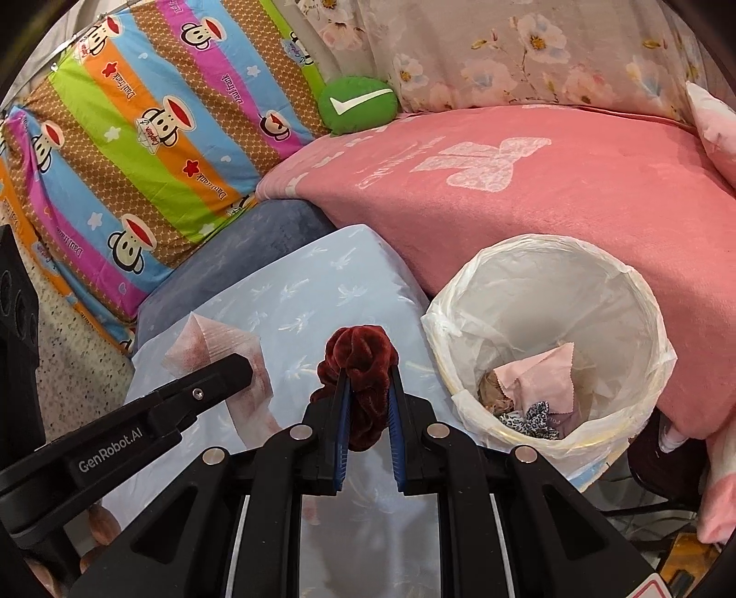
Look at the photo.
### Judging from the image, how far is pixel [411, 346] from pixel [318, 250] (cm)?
roughly 30 centimetres

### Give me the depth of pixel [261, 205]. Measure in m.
About 0.99 metres.

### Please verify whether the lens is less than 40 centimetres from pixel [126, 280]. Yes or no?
no

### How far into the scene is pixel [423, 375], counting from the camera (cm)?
I'd estimate 26 centimetres.

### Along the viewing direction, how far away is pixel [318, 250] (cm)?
51 centimetres from the camera.

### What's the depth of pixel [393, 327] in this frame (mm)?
313 millimetres.

